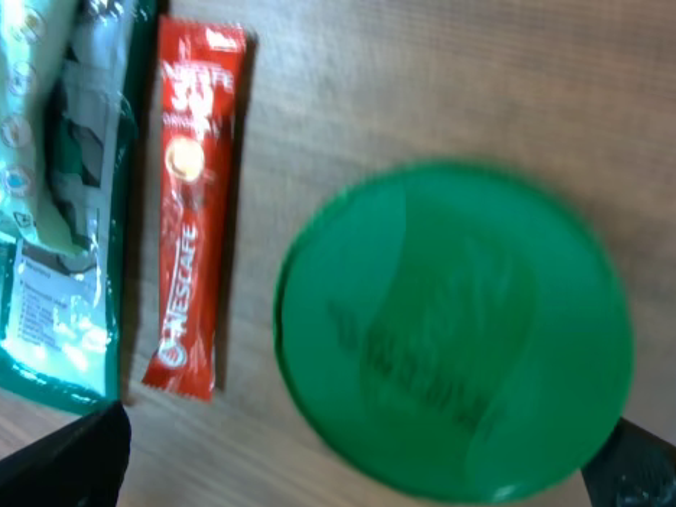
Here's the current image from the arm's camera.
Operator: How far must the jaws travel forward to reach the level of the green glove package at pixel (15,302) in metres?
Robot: 0.128
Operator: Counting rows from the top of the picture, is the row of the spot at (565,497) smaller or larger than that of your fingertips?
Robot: Larger
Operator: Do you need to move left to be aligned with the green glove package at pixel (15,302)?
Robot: Yes
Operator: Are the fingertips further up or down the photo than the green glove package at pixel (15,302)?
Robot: Down
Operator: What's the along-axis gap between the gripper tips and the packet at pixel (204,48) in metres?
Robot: 0.116
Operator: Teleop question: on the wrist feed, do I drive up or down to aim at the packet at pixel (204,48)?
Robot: up
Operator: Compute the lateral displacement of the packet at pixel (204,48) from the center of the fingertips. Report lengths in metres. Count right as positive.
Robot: -0.056
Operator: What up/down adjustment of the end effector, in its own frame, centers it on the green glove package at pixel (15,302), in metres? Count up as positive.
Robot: -0.045
